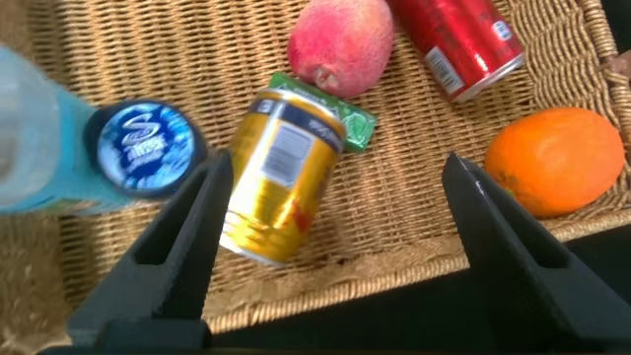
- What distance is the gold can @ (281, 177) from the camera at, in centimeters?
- 17.5 centimeters
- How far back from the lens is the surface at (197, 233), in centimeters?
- 9.2 centimeters
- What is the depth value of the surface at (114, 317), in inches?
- 2.6 inches
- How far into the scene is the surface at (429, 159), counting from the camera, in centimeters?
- 25.5 centimeters
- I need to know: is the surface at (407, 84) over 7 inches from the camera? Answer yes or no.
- Yes
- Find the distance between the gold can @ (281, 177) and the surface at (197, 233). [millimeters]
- 87 millimeters
